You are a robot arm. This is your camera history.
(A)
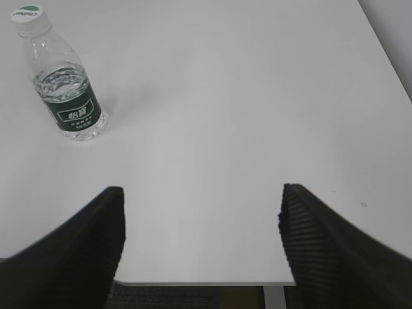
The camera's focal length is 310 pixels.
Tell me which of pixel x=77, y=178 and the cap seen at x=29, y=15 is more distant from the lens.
pixel x=77, y=178
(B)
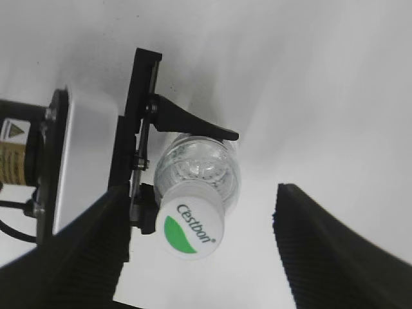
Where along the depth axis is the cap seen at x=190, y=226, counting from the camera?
14.2cm
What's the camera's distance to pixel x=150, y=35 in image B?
28.9cm
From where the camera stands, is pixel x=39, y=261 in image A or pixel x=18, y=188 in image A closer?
pixel x=39, y=261 in image A
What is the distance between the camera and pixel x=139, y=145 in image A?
42.1cm
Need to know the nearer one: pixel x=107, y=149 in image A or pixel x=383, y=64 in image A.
pixel x=107, y=149 in image A
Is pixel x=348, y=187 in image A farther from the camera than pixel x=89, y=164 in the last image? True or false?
true
